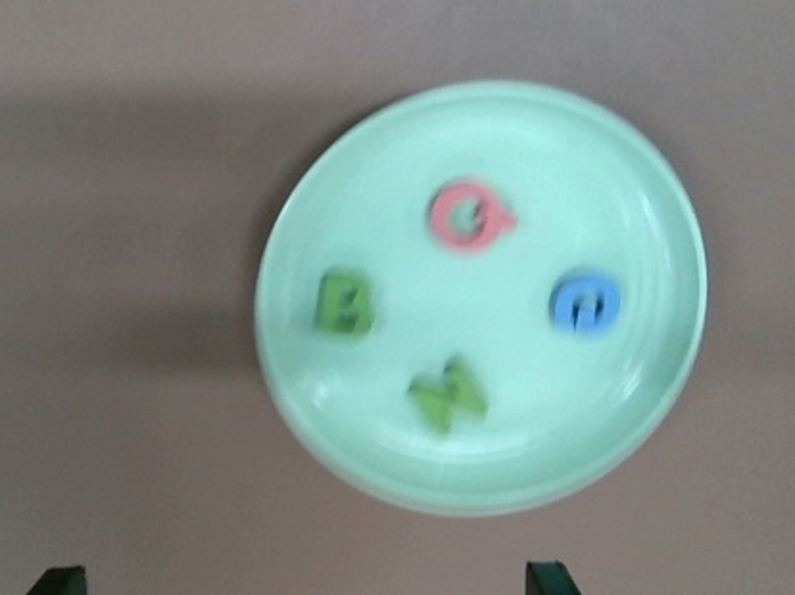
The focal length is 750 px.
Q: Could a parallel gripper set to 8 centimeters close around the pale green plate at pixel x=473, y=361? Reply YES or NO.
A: NO
